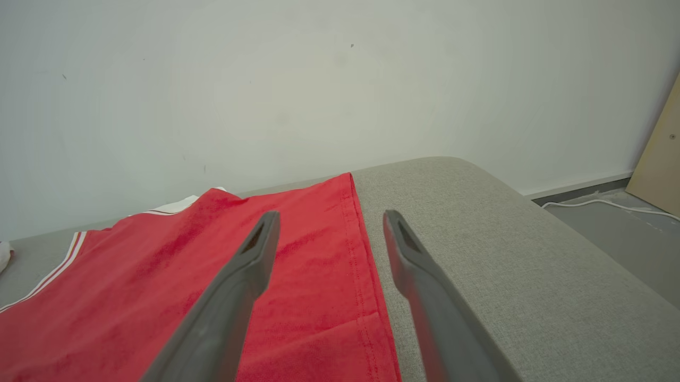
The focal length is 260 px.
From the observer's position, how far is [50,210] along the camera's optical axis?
1.887 feet

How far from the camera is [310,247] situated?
0.291 m

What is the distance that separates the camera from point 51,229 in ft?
1.956

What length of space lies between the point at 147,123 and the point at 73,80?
0.143m

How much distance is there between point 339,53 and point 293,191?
0.310m

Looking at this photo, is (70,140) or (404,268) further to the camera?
(70,140)

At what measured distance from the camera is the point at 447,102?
0.608 m

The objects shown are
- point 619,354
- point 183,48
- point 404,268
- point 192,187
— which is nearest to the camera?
point 404,268

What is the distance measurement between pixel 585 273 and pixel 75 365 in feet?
1.513

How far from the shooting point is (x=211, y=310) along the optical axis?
66mm

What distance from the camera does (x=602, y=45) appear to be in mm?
600

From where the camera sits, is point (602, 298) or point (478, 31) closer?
point (602, 298)

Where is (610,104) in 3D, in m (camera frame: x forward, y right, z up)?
(0.683, 0.750, 0.236)

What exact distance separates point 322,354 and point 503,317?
15.1 centimetres

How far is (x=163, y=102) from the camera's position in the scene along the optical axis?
0.514 metres

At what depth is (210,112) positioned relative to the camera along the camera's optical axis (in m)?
0.537

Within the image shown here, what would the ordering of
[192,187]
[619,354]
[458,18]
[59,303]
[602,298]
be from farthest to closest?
[192,187] → [458,18] → [59,303] → [602,298] → [619,354]

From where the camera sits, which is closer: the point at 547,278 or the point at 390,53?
the point at 547,278

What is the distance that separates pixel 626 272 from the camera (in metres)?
0.241

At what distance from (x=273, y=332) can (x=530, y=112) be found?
2.531ft

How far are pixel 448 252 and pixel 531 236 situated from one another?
103 millimetres

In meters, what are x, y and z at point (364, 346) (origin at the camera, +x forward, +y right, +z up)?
(0.185, 0.019, -0.112)

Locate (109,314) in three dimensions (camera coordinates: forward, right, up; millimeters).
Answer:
(234, -214, -116)
